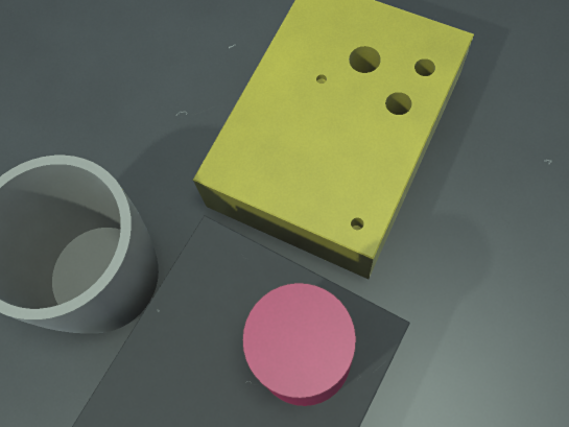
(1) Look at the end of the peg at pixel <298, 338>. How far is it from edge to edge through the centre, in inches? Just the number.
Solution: 1.3
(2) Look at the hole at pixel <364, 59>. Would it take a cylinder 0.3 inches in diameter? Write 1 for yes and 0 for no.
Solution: 1
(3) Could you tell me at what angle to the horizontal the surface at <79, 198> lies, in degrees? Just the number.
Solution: 85
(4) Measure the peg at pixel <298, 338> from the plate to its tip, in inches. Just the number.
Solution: 1.5
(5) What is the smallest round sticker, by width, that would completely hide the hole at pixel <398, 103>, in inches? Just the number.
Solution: 0.4
